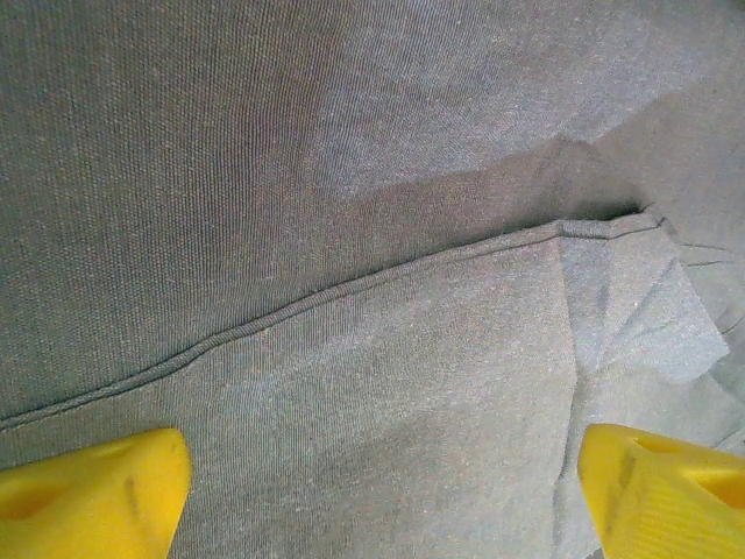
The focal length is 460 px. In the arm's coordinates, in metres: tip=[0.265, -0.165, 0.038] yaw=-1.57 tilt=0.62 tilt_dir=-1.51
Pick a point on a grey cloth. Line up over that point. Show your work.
Grey cloth: at (402, 414)
Where the gripper would land: (331, 398)
Error right in the picture ≈ 0.022 m
Error up in the picture ≈ -0.015 m
Picture right, in the arm's axes = (cos(yaw), sin(yaw)) = (cos(-1.57), sin(-1.57)) = (0.001, -1.000)
Picture up, in the arm's axes = (-sin(yaw), cos(yaw)) = (1.000, 0.001)
Move = error right · picture right + error up · picture up = 0.022 · (0.001, -1.000) + (-0.015) · (1.000, 0.001) = (-0.015, -0.022) m
New position = tip + move = (0.265, -0.165) + (-0.015, -0.022) = (0.250, -0.187) m
Length of the move = √((-0.015)² + (-0.022)²) = 0.027 m
Already lined up (within 0.02 m)? 0.027 ≥ 0.02, so no
